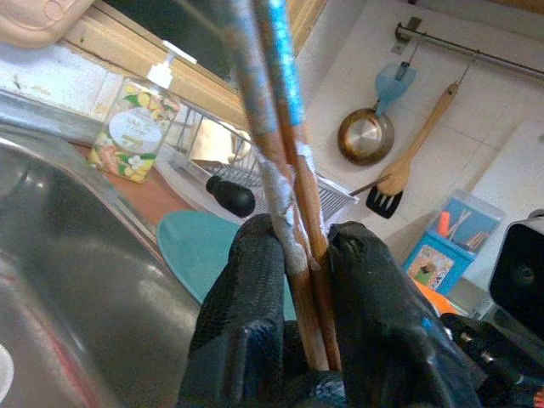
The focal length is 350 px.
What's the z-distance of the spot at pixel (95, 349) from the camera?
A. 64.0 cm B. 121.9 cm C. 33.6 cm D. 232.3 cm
C
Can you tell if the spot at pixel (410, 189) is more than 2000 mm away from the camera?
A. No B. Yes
A
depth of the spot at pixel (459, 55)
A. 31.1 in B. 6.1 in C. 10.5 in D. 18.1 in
A
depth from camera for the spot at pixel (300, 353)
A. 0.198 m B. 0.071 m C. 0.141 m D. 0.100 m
D
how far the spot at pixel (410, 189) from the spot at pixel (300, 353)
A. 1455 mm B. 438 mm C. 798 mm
C
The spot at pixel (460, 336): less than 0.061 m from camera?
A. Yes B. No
B
